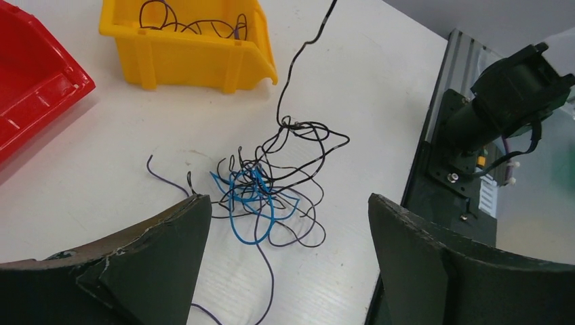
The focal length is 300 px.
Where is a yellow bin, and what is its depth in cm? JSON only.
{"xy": [192, 57], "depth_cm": 30.5}
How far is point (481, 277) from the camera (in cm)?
6.1
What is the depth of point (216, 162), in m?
0.317
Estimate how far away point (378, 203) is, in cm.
13.6
